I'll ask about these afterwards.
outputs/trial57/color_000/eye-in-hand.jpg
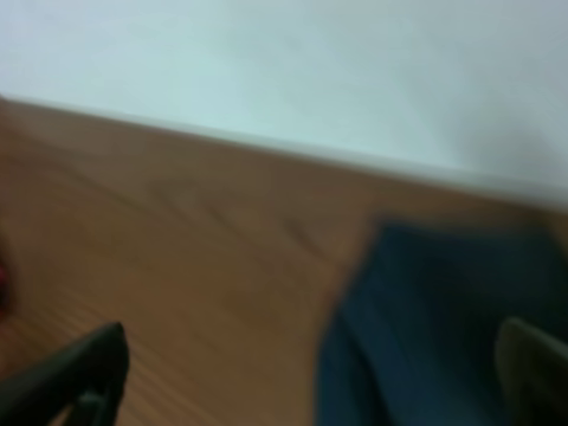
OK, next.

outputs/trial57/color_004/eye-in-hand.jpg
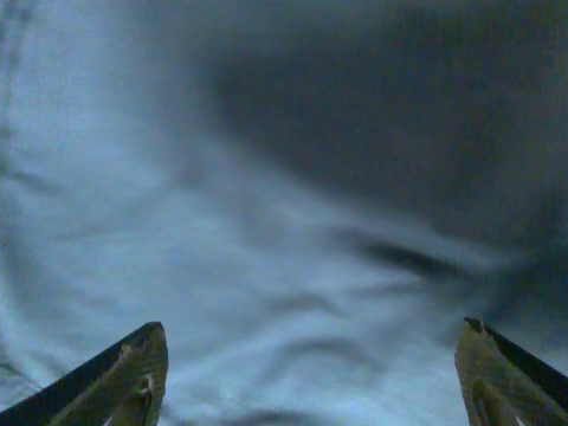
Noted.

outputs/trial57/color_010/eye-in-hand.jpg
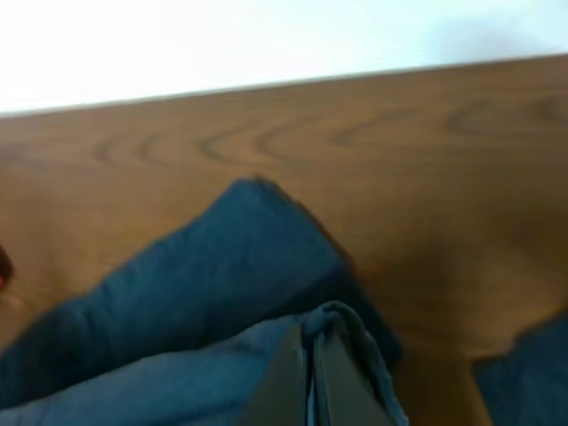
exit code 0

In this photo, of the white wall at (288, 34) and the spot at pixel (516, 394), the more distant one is the white wall at (288, 34).
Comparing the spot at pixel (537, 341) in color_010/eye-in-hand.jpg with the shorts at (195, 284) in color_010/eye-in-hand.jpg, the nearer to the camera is the spot at pixel (537, 341) in color_010/eye-in-hand.jpg.
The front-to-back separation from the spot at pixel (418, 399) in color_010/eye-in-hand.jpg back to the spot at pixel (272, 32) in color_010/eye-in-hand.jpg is 13.3 centimeters.
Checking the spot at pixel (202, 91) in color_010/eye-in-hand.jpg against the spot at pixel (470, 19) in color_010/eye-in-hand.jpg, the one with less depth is the spot at pixel (470, 19) in color_010/eye-in-hand.jpg.
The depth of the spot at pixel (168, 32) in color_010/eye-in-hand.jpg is 49.2 centimeters.
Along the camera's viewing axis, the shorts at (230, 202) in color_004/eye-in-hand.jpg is 15.1 centimeters out.
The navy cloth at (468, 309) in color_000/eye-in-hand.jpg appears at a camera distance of 31.4 centimeters.
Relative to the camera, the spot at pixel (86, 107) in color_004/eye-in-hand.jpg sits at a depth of 14.7 centimeters.
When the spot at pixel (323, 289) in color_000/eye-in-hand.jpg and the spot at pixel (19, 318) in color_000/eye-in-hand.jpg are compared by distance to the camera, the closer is the spot at pixel (323, 289) in color_000/eye-in-hand.jpg.
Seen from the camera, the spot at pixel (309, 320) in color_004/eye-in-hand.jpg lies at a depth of 15.9 centimeters.
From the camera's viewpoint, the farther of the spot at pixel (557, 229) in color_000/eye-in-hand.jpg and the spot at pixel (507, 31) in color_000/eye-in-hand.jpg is the spot at pixel (557, 229) in color_000/eye-in-hand.jpg.
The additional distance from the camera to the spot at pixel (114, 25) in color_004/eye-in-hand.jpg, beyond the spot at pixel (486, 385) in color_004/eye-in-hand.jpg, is 6.2 centimeters.
